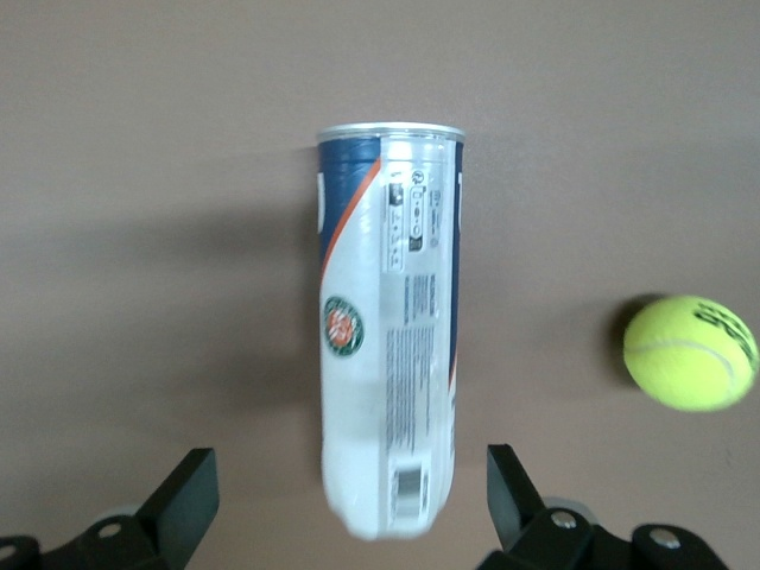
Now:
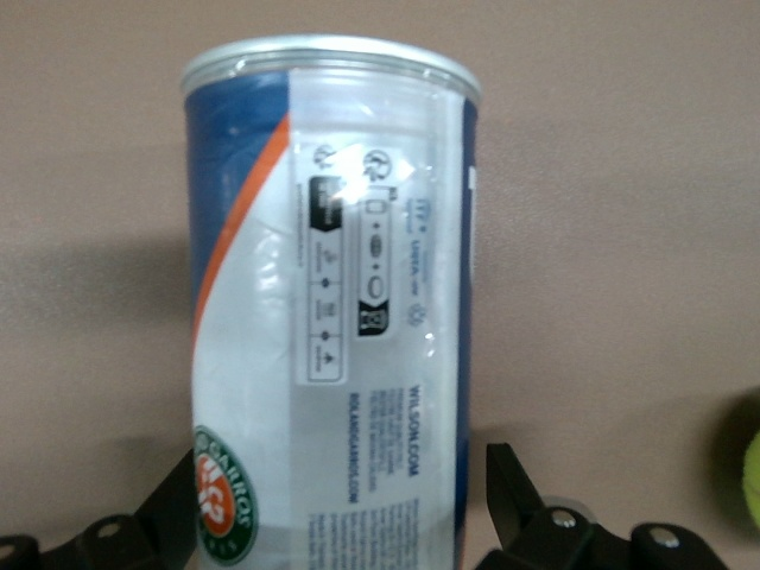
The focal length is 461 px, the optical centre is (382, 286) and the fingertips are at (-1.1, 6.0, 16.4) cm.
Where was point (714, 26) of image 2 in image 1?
[616, 80]
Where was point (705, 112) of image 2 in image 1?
[612, 129]
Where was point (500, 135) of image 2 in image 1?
[489, 145]
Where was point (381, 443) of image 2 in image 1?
[418, 299]
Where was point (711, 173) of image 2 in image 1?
[615, 167]
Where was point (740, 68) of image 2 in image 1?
[632, 104]
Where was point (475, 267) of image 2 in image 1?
[463, 221]
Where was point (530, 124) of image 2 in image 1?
[506, 138]
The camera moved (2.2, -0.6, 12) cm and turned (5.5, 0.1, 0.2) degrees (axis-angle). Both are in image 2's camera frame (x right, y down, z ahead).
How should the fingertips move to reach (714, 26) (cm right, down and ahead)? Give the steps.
In image 1: (616, 80)
Lens distortion: small
With the camera's turn undone = (616, 80) rotated by (-5.5, -0.1, -0.2) degrees = (606, 130)
Disparity in x = 606 - 714 = -108 px
Pixels from centre = 606 - 382 = 224 px
Depth = (focal length * move right - pixels from centre * move ahead) / disparity = (461 * 2.2 - 224 * 12) / (-108) = (1014.2 - 2688) / (-108) = -1673.8 / (-108) = 15.5 cm
Right of the camera = (x - centre x) * depth / focal length = (714 - 382) * 15.5 / 461 = 11.2 cm
Down from the camera = (y - centre y) * depth / focal length = (26 - 286) * 15.5 / 461 = -8.7 cm
Offset = (right, down, depth) - fingertips = (11.2, -8.7, 15.5) - (-1.1, 6.0, 16.4) = (12.3, -14.7, -0.9) cm
Would the fingertips close on that exact spot? no
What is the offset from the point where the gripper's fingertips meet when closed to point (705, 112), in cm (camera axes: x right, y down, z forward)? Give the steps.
In image 1: (612, 129)
Lens distortion: small
With the camera's turn undone = (612, 129) rotated by (-5.5, -0.1, -0.2) degrees = (604, 176)
Disparity in x = 604 - 705 = -101 px
Pixels from centre = 604 - 382 = 222 px
Depth = (focal length * move right - pixels from centre * move ahead) / disparity = (461 * 2.2 - 222 * 12) / (-101) = (1014.2 - 2664) / (-101) = -1649.8 / (-101) = 16.3 cm
Right of the camera ≈ 11.6 cm
Down from the camera ≈ -6.3 cm
Offset = (right, down, depth) - fingertips = (11.6, -6.3, 16.3) - (-1.1, 6.0, 16.4) = (12.7, -12.3, -0.1) cm
Would the fingertips close on that exact spot? no
